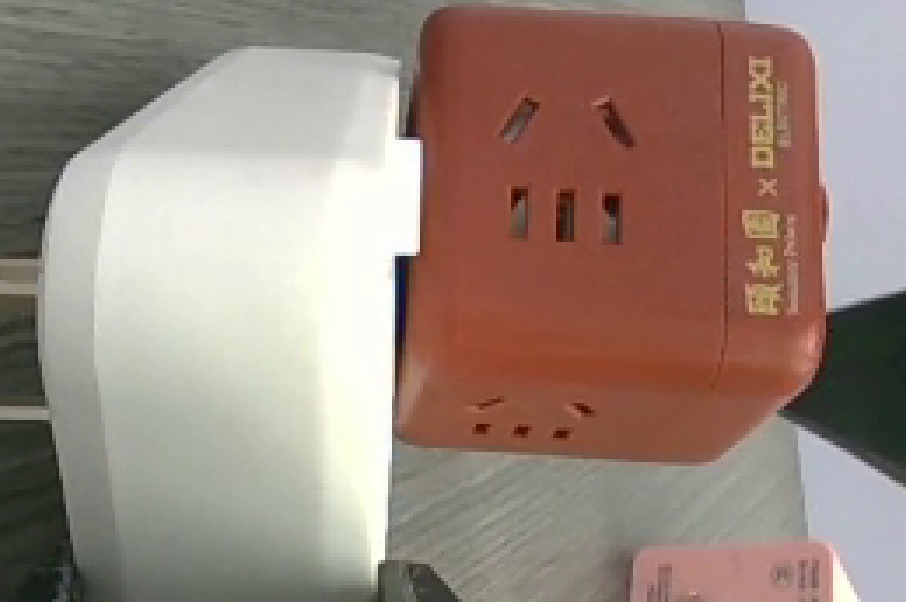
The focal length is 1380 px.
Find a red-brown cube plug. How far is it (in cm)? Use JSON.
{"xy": [617, 271], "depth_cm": 18.5}
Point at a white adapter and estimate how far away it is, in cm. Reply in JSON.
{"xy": [229, 232], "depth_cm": 12.4}
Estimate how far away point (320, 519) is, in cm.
13.7
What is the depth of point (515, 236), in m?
0.187
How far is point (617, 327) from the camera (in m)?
0.184
